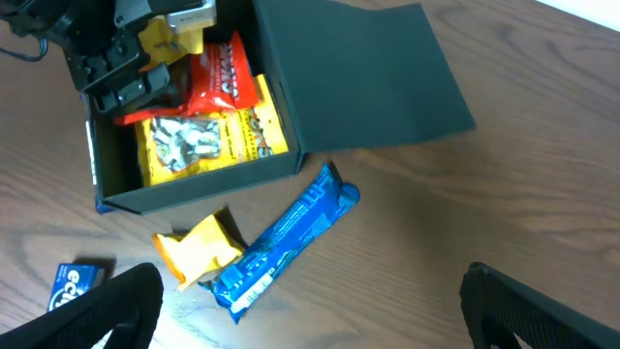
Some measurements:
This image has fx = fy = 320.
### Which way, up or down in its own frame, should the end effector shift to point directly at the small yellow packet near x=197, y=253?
down

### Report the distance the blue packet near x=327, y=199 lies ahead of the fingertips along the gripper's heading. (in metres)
0.205 m

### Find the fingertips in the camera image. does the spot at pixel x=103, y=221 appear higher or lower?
higher

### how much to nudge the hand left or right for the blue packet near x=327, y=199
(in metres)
0.019 m right

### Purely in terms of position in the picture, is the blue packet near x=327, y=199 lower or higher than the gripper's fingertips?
higher

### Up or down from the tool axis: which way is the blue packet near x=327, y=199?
down

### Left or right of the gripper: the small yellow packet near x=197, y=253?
left

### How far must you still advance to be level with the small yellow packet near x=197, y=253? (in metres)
0.172 m

